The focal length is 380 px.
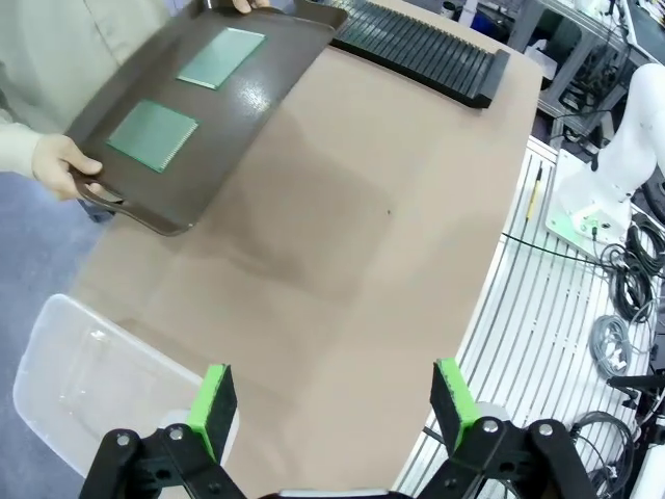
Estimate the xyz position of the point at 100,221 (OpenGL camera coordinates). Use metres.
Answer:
(-1.087, 0.151, -1.521)

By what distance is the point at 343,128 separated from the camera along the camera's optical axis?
63.3 centimetres

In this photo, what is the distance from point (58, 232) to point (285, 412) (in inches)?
65.55

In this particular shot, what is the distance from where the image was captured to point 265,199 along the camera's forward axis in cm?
58.5

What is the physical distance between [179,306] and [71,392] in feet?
0.804

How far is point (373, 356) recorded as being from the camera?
1.691ft

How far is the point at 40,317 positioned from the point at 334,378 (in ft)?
1.421

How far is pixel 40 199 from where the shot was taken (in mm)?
1550

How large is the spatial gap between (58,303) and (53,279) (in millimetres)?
1380

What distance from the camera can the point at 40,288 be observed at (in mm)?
1411

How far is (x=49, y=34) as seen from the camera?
1.079 feet

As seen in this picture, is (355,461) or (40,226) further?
(40,226)

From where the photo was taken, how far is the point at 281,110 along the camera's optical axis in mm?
641

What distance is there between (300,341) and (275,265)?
11.8 cm

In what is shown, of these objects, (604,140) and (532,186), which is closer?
(532,186)

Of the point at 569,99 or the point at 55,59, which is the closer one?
the point at 55,59

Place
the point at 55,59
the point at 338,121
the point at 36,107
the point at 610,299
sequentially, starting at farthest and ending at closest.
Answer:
the point at 610,299 > the point at 338,121 > the point at 36,107 > the point at 55,59

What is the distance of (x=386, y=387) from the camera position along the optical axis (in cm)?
50.2

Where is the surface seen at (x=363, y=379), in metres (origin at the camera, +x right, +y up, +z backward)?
(0.043, -0.176, -0.504)

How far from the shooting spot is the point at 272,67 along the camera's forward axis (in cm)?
44.2

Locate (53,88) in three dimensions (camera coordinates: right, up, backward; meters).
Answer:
(-0.401, 0.238, -0.393)

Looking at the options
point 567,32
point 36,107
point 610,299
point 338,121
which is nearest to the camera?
point 36,107

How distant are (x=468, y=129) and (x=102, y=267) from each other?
0.694 meters
